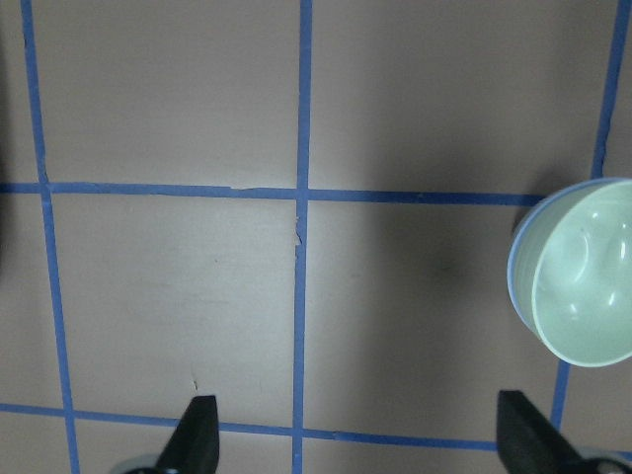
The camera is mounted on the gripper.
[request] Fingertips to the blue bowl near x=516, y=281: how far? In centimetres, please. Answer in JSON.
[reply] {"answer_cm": 21.6}
